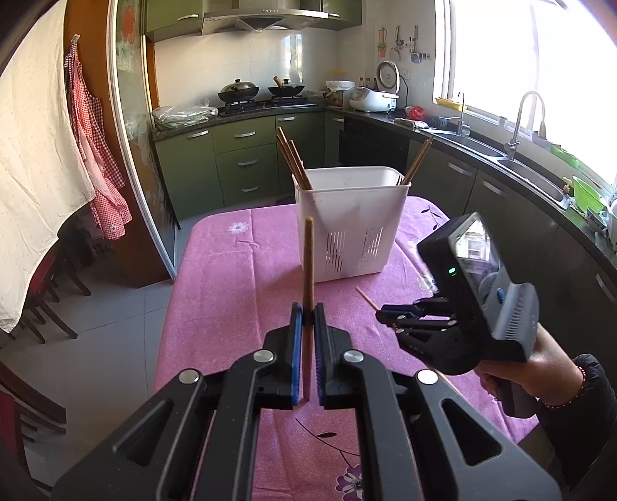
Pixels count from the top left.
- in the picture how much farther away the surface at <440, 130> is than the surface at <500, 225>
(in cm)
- About 35.1 cm.
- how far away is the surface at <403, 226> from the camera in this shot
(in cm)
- About 47.3 cm.
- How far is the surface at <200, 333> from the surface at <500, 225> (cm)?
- About 100.6 cm.
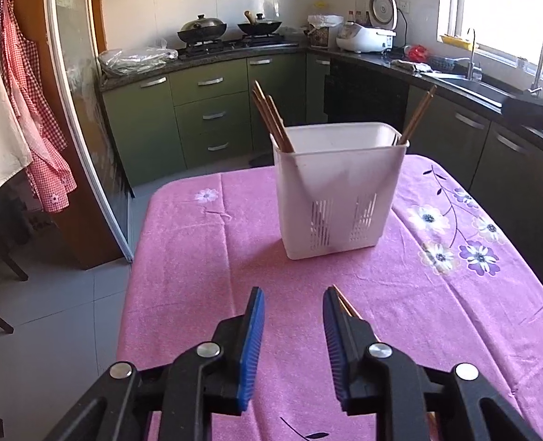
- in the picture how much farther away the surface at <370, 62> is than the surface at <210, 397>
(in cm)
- About 107.0 cm.
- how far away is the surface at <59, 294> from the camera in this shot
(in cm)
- About 119.0 cm.
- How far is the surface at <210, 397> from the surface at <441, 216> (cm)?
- About 46.3 cm.
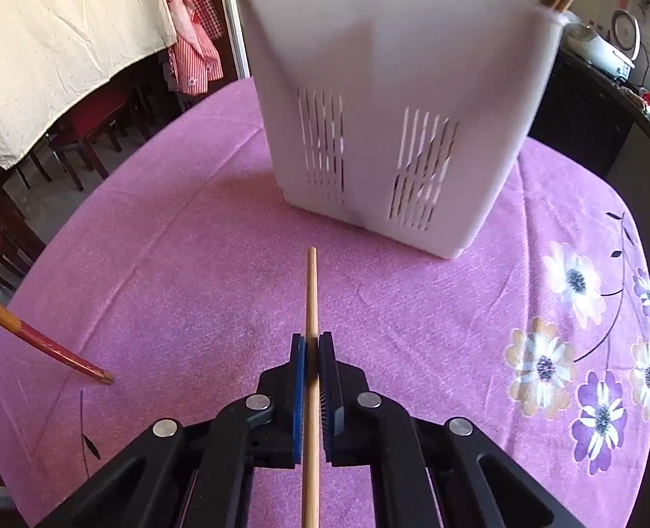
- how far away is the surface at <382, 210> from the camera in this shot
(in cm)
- About 17.2 cm.
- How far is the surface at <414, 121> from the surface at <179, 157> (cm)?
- About 24.2 cm.
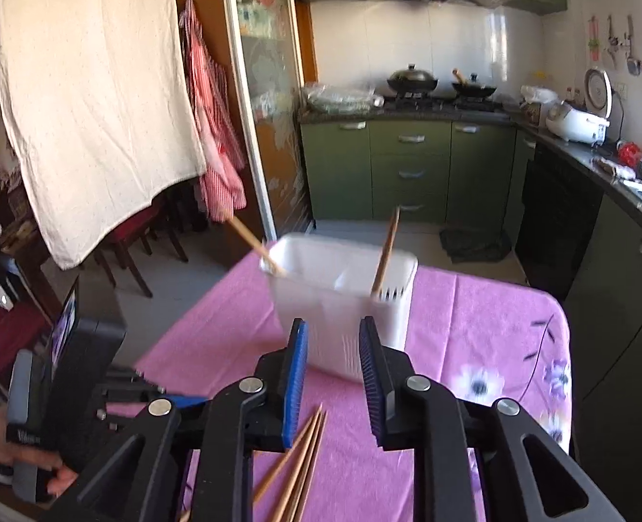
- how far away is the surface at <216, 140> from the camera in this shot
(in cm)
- About 111.8 cm.
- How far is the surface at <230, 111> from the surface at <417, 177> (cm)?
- About 110.8 cm.
